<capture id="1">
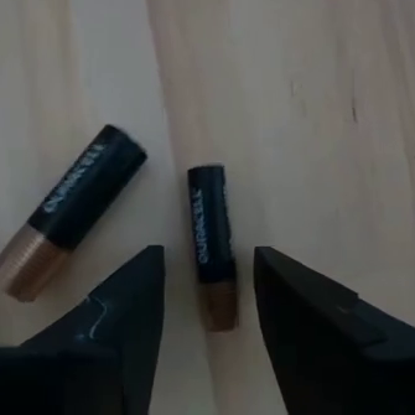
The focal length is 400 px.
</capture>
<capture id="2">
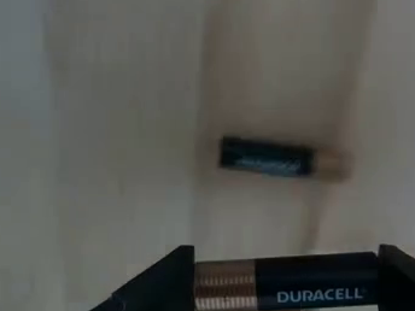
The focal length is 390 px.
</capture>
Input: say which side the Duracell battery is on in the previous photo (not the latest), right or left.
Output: left
